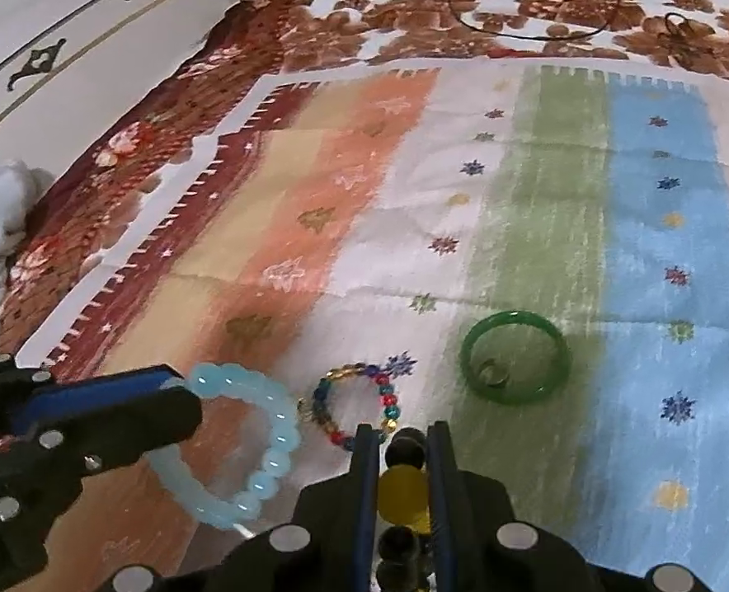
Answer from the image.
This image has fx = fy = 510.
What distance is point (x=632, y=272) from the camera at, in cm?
34.8 cm.
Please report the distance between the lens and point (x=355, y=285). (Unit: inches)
16.2 in.
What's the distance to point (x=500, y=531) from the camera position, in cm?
7.6 cm.
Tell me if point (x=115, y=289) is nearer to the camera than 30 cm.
No.
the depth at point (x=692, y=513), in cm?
22.3 cm.
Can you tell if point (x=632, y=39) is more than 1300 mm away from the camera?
No.
